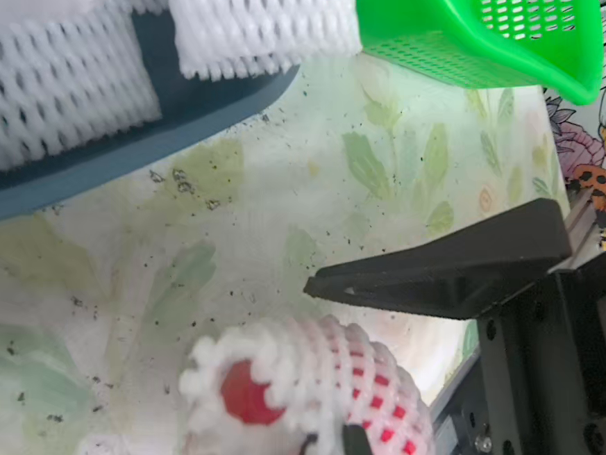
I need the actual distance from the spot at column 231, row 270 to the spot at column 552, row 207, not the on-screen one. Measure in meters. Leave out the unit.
0.138
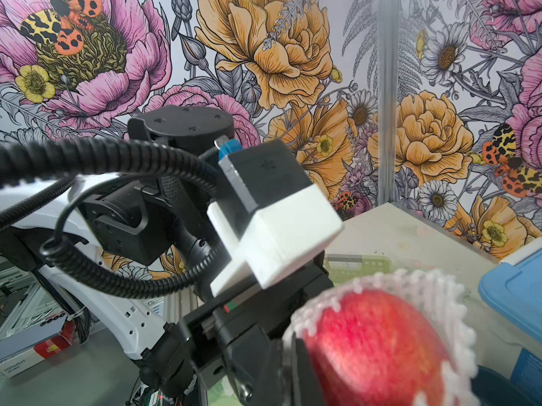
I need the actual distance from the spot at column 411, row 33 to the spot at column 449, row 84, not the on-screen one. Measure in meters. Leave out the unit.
0.172
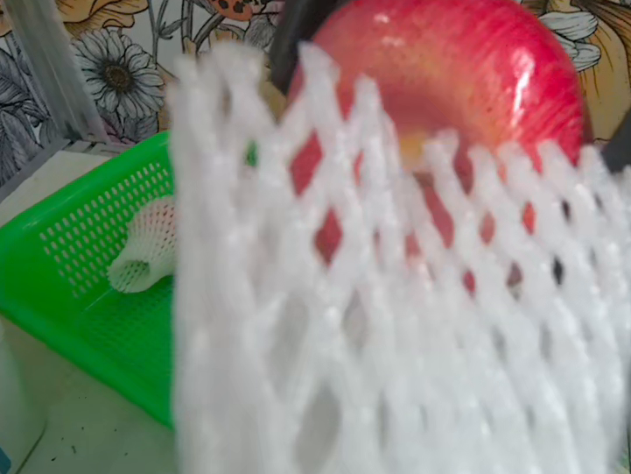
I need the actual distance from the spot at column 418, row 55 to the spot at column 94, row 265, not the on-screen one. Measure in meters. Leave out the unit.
0.583
